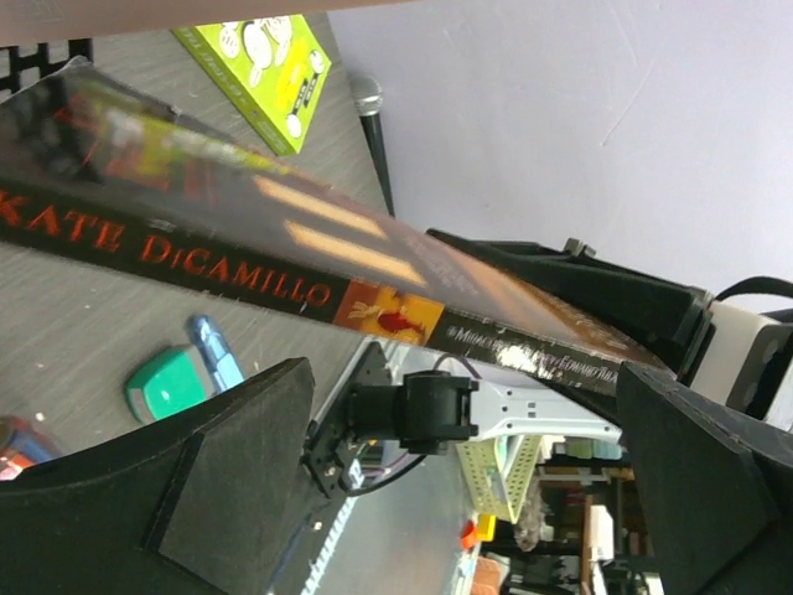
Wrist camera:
**Fingertips: closer than 20 cm to the dark book?
(a) Yes
(b) No**
a

